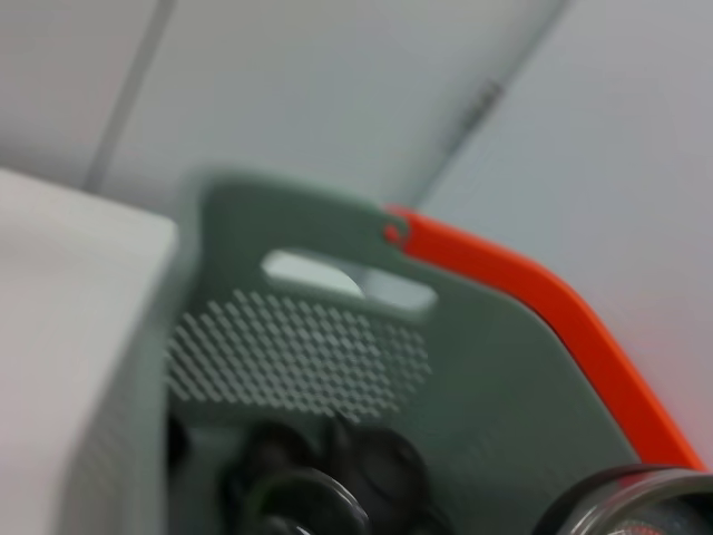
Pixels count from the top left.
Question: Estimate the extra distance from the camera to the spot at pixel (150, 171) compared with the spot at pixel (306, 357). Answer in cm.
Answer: 15.3 cm.

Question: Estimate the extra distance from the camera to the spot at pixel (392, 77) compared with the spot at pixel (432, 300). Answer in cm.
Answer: 13.9 cm.

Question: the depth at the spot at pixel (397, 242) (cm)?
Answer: 36.2 cm.

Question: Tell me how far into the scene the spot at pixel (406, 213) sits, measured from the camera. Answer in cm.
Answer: 36.1 cm.

